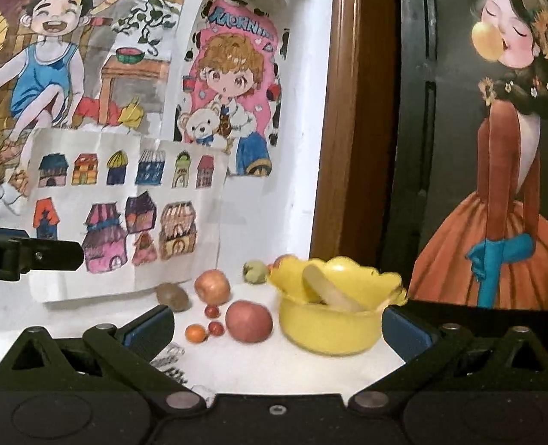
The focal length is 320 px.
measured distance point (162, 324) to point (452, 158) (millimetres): 907
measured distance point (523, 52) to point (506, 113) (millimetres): 248
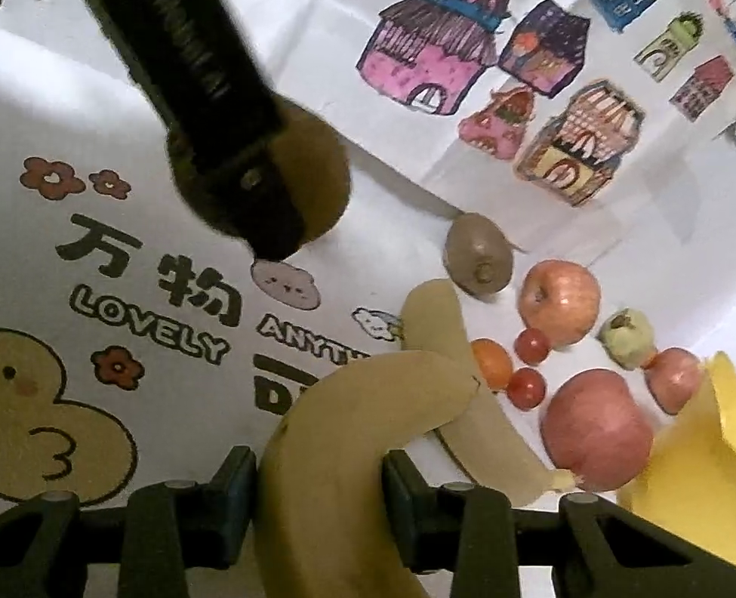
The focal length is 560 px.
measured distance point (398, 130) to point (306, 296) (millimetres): 150
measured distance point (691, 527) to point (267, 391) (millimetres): 239
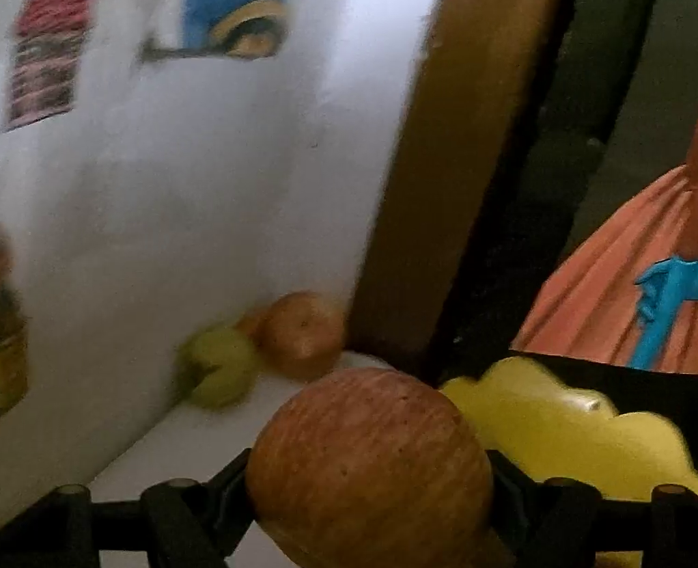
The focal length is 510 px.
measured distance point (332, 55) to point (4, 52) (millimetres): 282
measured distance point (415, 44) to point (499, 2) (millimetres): 74
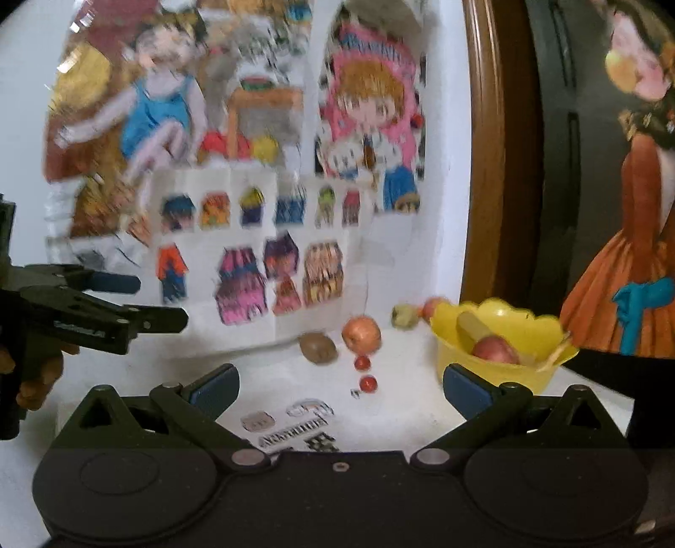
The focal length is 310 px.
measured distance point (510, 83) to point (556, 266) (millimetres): 474
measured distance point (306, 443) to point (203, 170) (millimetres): 360
